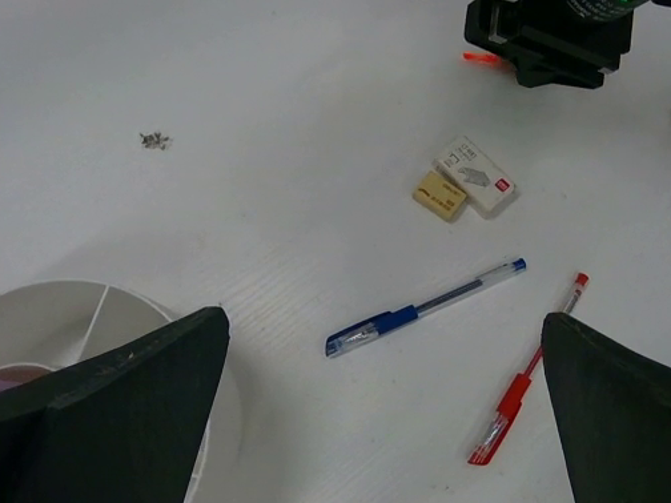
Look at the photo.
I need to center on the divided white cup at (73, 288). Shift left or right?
Left.

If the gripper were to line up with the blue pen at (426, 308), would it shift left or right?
Right.

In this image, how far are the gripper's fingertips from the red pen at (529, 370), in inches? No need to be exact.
Approximately 9 in.

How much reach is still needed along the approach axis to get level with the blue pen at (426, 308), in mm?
Approximately 115 mm.

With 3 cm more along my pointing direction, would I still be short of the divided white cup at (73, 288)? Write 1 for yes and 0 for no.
1

